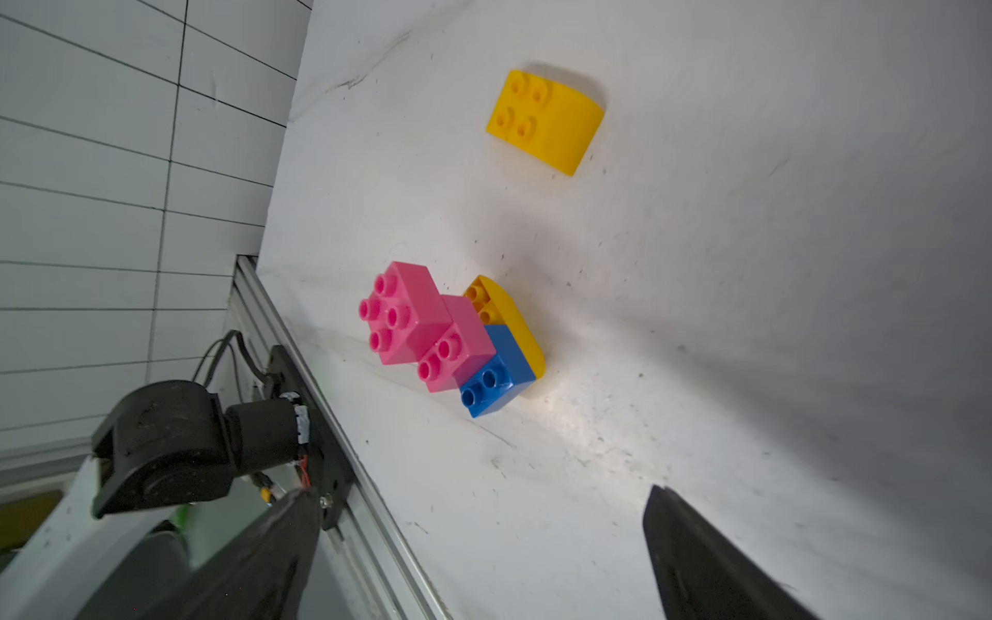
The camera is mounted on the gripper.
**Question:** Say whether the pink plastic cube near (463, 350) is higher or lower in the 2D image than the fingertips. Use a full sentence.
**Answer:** In the 2D image, the pink plastic cube near (463, 350) appears higher than the fingertips.

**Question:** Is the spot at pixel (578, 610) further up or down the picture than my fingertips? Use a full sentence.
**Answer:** The spot at pixel (578, 610) is further down in the picture.

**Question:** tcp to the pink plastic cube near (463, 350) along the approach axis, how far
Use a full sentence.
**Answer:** Measured along the approach axis, the fingertips are short of the pink plastic cube near (463, 350) by 6.7 cm.

